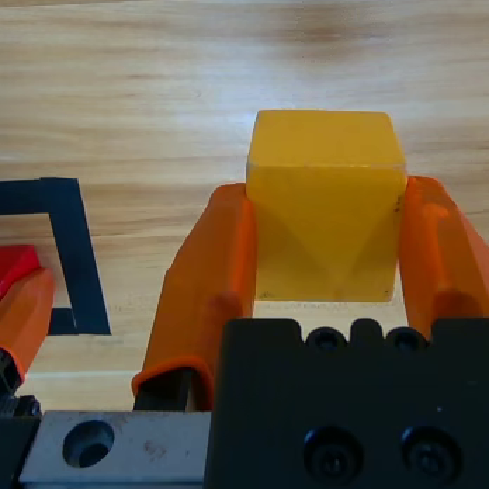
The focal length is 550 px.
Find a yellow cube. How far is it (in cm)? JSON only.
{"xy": [326, 170], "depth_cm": 13.2}
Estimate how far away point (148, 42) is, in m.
0.258
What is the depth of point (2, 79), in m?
0.266
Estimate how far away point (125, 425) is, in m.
0.076
